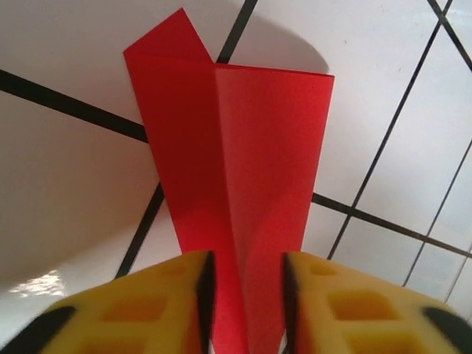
You point straight at the layered red paper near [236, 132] after moving 0 cm to the left and 3 cm up.
The scene depth at the layered red paper is 9 cm.
